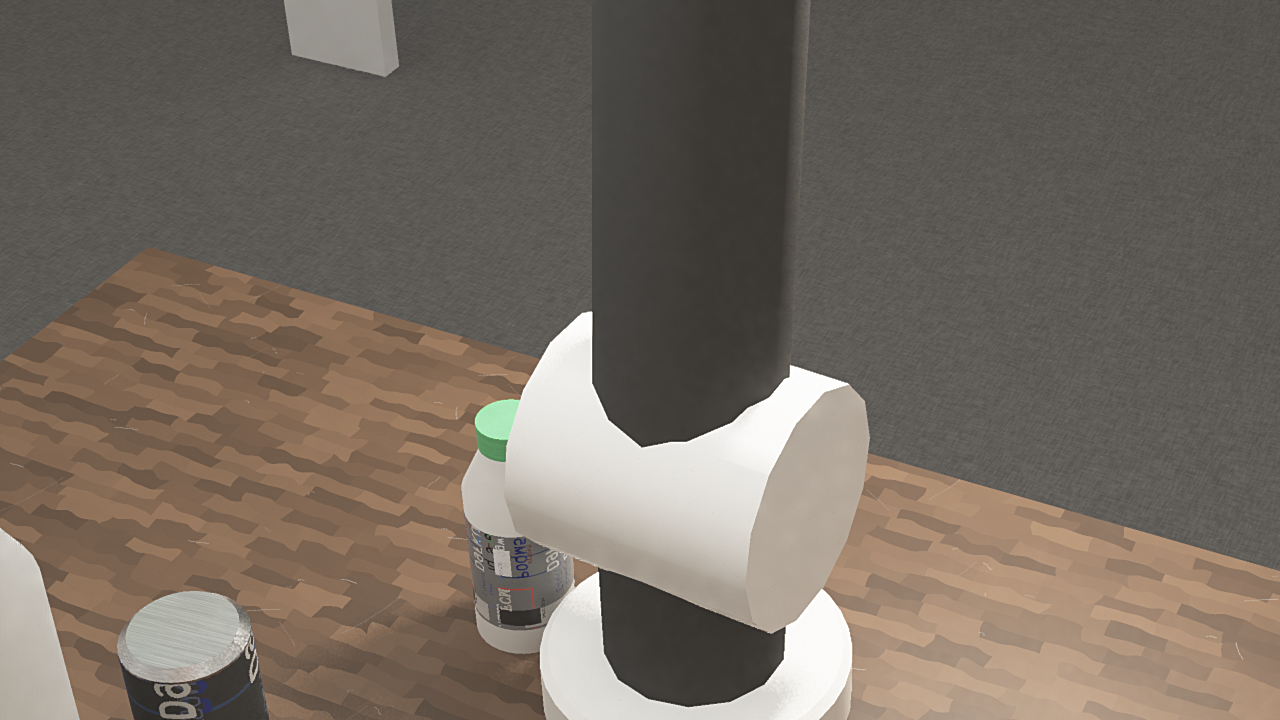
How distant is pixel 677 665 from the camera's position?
3.123 ft

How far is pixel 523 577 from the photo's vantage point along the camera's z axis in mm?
1020

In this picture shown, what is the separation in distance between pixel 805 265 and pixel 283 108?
86.3cm

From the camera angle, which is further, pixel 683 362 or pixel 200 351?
pixel 200 351

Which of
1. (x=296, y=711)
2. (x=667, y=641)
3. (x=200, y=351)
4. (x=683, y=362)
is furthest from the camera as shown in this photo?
(x=200, y=351)

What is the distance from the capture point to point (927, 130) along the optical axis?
3.058 m

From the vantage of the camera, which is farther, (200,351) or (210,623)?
(200,351)

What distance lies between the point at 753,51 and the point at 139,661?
0.336m

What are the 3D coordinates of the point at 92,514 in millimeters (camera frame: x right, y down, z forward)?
(-286, 81, 1147)

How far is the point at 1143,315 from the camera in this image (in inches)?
105.20

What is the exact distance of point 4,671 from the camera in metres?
0.724

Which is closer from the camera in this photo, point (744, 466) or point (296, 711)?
point (744, 466)

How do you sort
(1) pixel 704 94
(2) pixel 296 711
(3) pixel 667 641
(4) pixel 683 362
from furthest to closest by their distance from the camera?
(2) pixel 296 711 → (3) pixel 667 641 → (4) pixel 683 362 → (1) pixel 704 94

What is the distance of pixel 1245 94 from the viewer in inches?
122.17

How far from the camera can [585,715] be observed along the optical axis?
963 mm

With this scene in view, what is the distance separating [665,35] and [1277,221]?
2.191 meters

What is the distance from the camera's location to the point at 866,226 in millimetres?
2862

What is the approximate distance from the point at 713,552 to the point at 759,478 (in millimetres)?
37

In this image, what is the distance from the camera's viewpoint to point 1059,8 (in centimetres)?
334.2

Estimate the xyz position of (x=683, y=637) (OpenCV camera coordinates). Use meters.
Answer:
(0.019, 0.119, 0.941)

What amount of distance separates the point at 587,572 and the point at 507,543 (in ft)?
0.312

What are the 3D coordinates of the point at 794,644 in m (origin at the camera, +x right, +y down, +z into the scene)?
(0.070, 0.129, 0.994)

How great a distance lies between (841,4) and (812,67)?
8.21 inches
